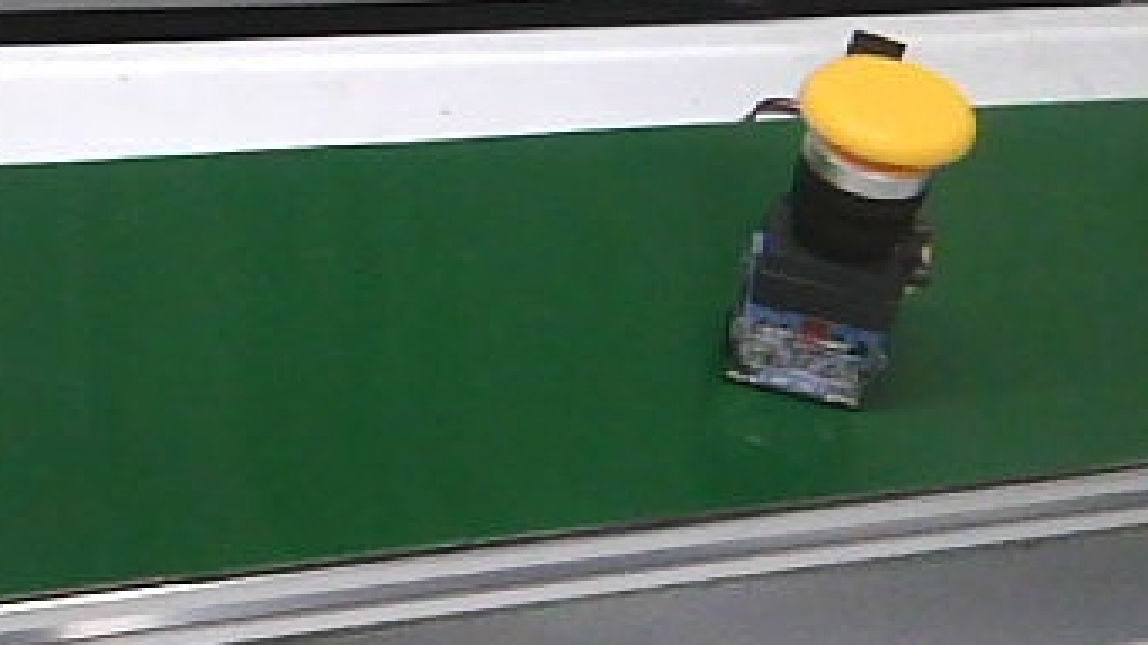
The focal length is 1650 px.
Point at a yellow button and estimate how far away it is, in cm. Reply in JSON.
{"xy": [889, 113], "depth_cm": 36.1}
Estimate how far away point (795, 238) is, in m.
0.380
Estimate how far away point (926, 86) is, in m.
0.370
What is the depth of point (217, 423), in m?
0.372
